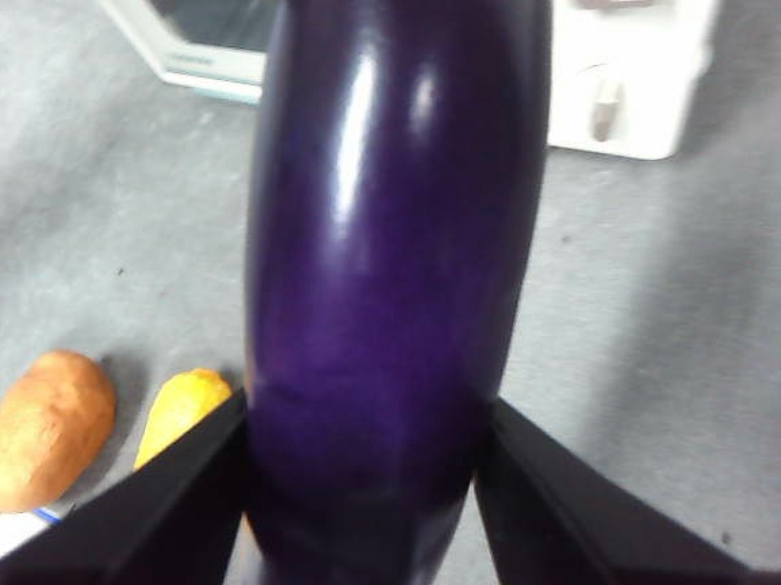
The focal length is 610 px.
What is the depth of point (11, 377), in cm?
42.6
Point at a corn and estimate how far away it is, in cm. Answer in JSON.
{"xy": [182, 409], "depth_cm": 33.6}
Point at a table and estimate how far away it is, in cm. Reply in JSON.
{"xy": [673, 343], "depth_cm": 31.7}
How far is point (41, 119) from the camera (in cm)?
54.4
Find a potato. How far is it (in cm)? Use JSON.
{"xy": [45, 429], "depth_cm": 34.2}
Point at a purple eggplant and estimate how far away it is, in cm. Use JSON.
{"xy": [395, 206], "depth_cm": 7.4}
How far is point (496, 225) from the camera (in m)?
0.080
